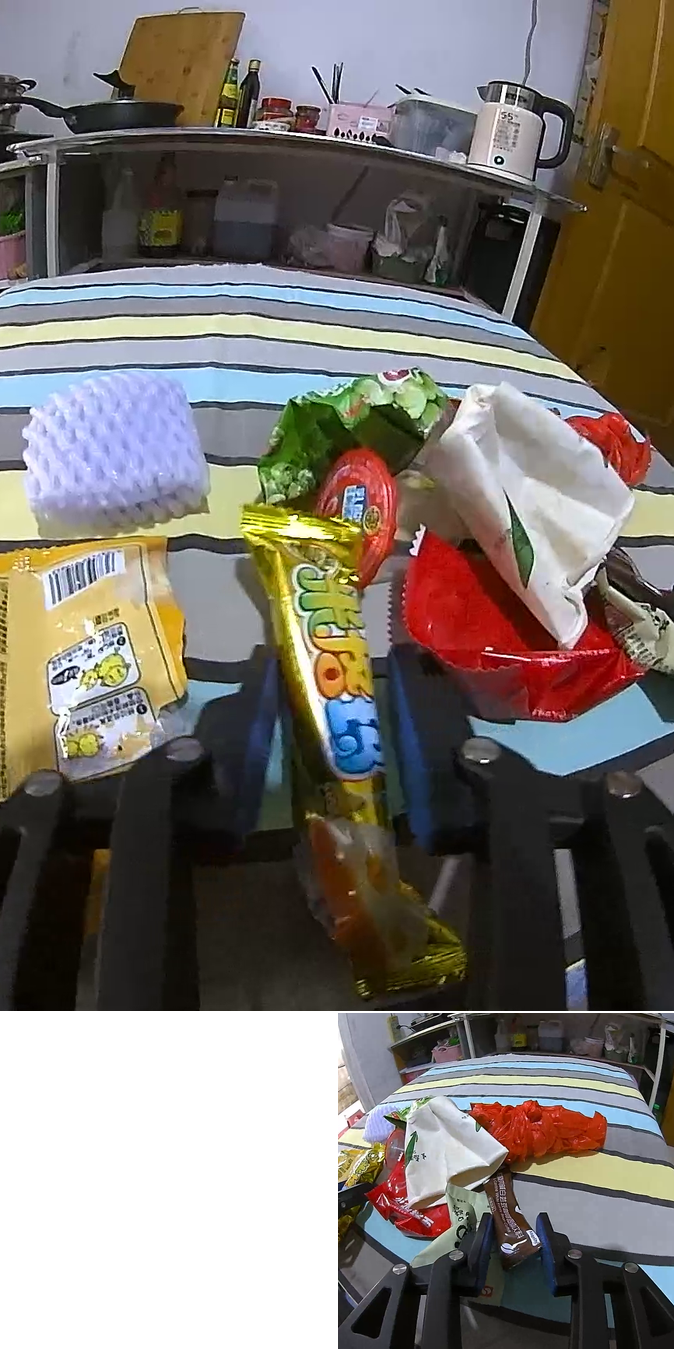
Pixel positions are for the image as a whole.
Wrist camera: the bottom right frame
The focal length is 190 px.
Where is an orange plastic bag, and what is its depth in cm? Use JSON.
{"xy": [542, 1130], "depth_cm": 14.1}
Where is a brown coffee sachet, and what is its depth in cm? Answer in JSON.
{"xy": [510, 1220], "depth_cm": 11.7}
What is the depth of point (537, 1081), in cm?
30.6
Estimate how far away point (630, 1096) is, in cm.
25.0
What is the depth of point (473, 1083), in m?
0.330
